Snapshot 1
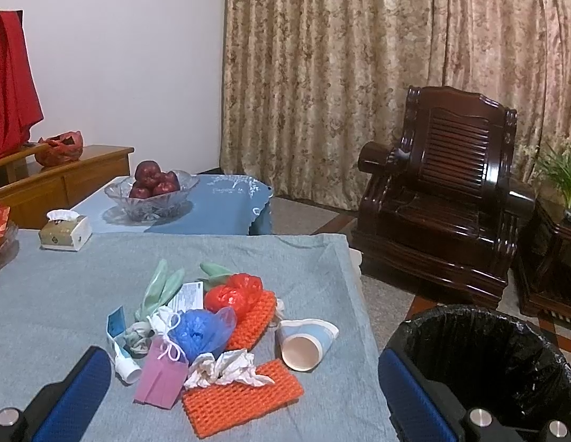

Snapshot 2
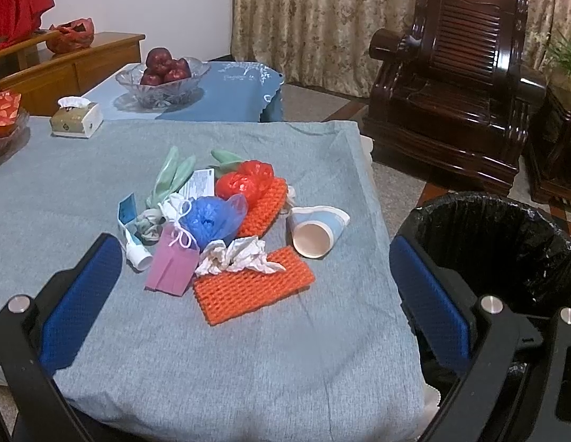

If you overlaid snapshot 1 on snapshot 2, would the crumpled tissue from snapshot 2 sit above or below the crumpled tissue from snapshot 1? above
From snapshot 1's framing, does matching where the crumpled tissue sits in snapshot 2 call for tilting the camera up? no
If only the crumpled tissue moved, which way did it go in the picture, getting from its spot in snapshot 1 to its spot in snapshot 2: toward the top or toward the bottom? toward the top
